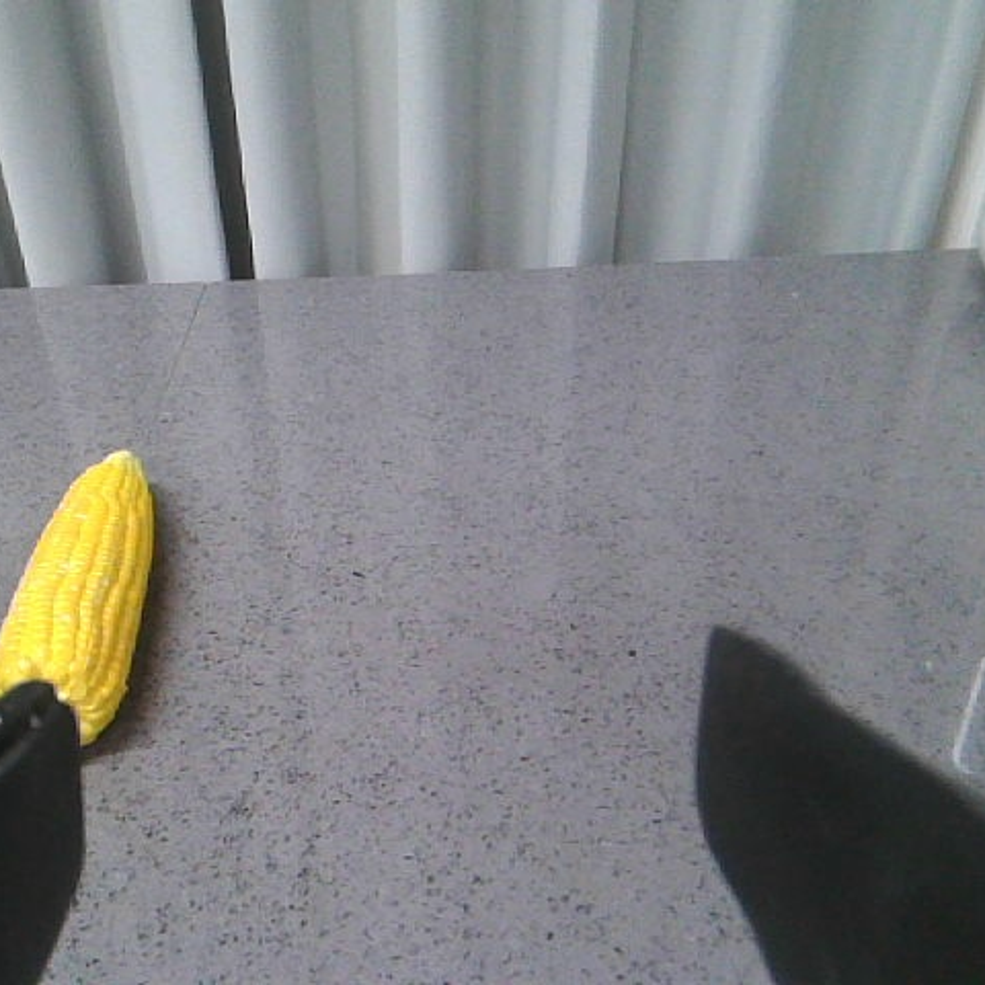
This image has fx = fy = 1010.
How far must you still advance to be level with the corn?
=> 0.23 metres along the approach axis.
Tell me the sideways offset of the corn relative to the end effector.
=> Maybe 0.12 metres left.
